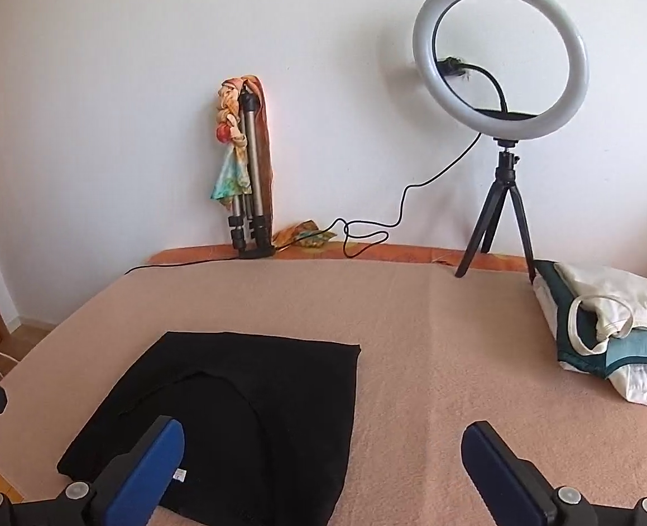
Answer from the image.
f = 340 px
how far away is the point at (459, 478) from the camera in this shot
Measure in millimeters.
203 mm, roughly.
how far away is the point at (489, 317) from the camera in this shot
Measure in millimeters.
396 mm, roughly.
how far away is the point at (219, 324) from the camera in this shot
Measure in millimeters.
428 mm, roughly.
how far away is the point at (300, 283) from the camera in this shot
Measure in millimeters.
508 mm, roughly.
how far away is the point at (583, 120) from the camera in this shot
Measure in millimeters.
442 mm, roughly.
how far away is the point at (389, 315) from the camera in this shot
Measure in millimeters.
415 mm, roughly.
